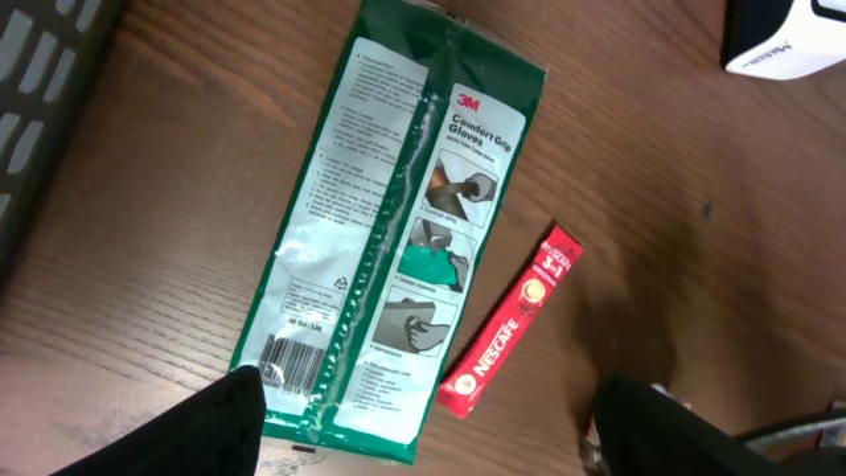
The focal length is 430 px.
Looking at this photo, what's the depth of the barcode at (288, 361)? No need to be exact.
Looks like 27 cm.
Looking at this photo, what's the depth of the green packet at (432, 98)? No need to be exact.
Looks like 28 cm.
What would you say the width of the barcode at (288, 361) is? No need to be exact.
The barcode at (288, 361): about 3 cm.
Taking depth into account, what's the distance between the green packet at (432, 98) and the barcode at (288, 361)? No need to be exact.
19 cm
